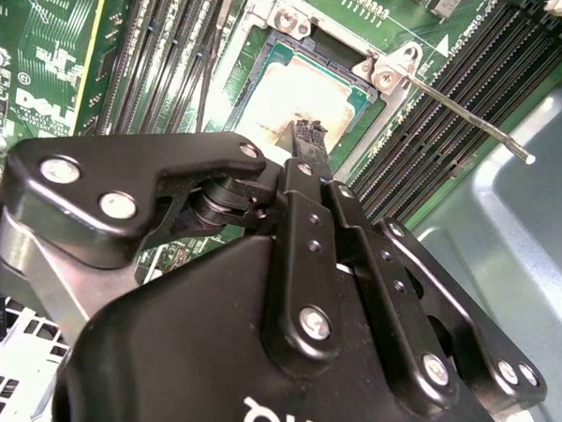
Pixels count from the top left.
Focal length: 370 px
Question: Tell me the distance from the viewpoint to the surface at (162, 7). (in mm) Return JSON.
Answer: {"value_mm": 138}

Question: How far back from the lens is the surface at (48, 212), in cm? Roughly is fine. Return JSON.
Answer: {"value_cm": 6}

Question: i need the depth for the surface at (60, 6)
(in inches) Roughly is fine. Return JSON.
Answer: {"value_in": 6}

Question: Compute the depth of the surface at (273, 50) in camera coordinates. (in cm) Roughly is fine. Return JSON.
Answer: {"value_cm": 14}

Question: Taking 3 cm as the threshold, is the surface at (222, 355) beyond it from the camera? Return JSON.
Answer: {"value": true}

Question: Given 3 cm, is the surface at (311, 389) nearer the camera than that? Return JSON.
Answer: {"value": false}

